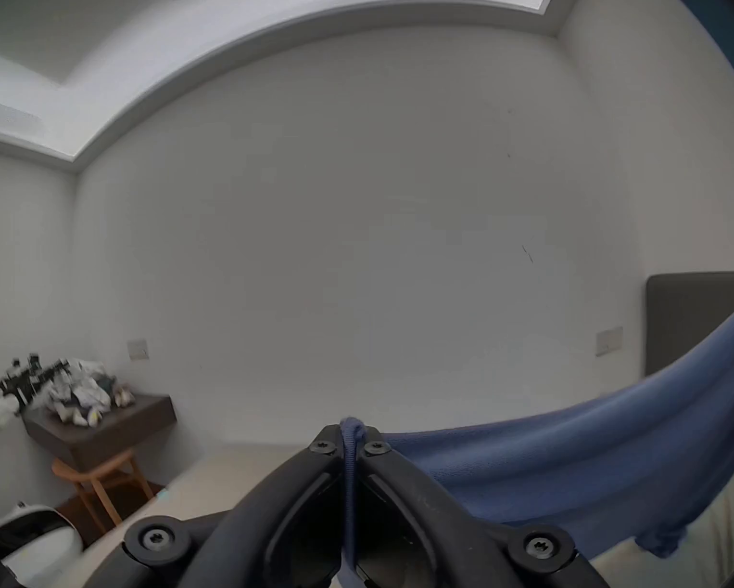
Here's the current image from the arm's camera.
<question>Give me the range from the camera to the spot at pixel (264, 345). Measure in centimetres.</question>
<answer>That's 97.9 centimetres.</answer>
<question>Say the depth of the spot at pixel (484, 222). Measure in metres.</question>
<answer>Around 0.897 metres.</answer>
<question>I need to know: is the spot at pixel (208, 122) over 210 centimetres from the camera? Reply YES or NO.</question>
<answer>NO</answer>
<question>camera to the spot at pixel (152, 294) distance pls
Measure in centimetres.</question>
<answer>It's 103.6 centimetres away.</answer>
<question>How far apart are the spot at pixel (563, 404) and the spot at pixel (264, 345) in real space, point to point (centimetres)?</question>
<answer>Approximately 122.5 centimetres.</answer>
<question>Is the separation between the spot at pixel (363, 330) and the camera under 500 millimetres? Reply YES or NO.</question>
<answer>NO</answer>
